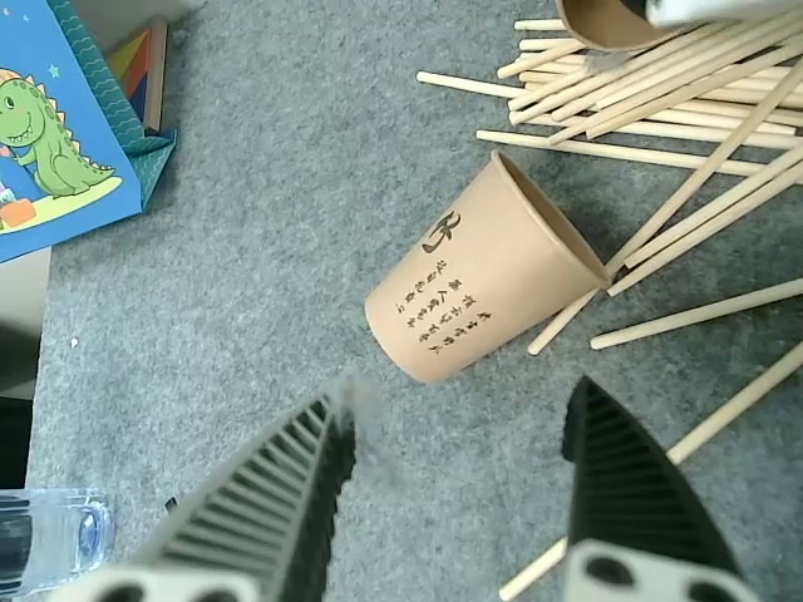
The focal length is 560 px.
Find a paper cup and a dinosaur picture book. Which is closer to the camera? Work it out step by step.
Paper cup: at (503, 260), depth ≈ 21.2 cm
Dinosaur picture book: at (68, 178), depth ≈ 42.4 cm
Depths: 21.2 < 42.4
Closer: paper cup
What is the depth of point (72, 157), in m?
0.415
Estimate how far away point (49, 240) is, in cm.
44.6
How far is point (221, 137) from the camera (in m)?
0.424
